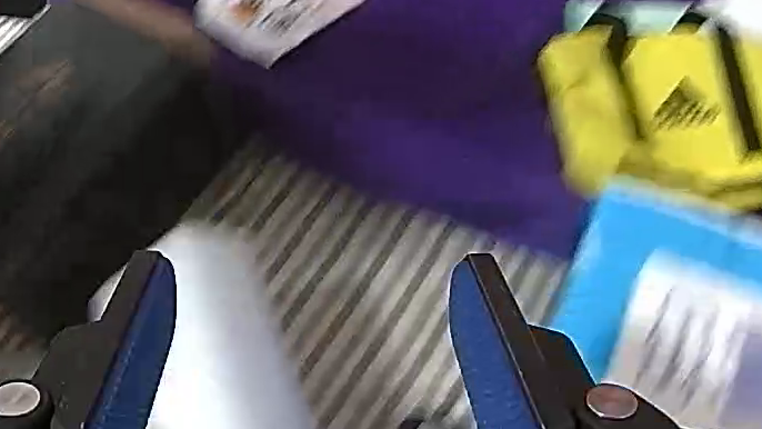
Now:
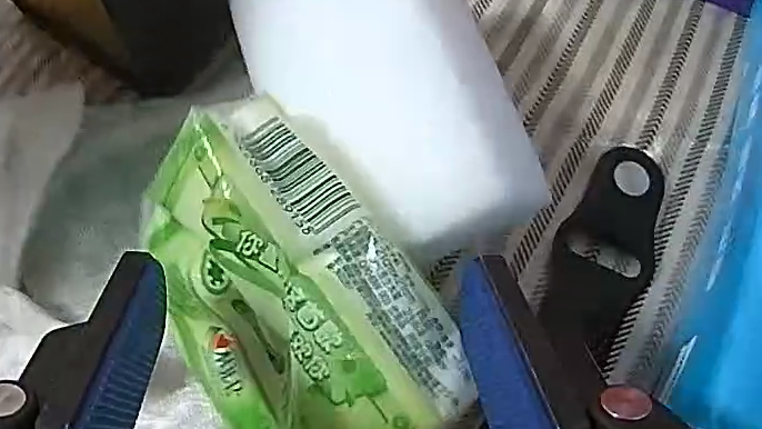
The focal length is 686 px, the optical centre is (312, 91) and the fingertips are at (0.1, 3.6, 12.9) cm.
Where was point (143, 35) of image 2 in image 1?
[30, 317]
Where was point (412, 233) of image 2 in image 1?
out of view
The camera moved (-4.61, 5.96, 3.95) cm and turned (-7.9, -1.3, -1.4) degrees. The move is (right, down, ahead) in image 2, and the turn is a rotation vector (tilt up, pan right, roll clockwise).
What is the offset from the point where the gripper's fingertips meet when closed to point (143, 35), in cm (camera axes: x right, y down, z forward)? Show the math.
Same point in image 1: (30, 317)
Lens distortion: too large to triangulate
Depth ≈ 18.0 cm
Right of the camera = (x − centre x) × depth / focal length = (143 − 312) × 18.0 / 686 = -4.4 cm
Down from the camera = (y − centre y) × depth / focal length = (35 − 91) × 18.0 / 686 = -1.5 cm
Offset = (right, down, depth) − fingertips = (-4.4, -1.5, 18.0) − (0.1, 3.6, 12.9) = (-4.5, -5.1, 5.1) cm
If I closed now, would that point be between the fingertips? no
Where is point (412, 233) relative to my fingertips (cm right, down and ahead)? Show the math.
Same point in image 1: out of view, so can't triangulate
Depth ≈ 13.2 cm
Right of the camera = (x − centre x) × depth / focal length = (412 − 312) × 13.2 / 686 = 1.9 cm
Down from the camera = (y − centre y) × depth / focal length = (233 − 91) × 13.2 / 686 = 2.7 cm
Offset = (right, down, depth) − fingertips = (1.9, 2.7, 13.2) − (0.1, 3.6, 12.9) = (1.8, -0.9, 0.3) cm
If I closed now, would that point be between the fingertips? yes
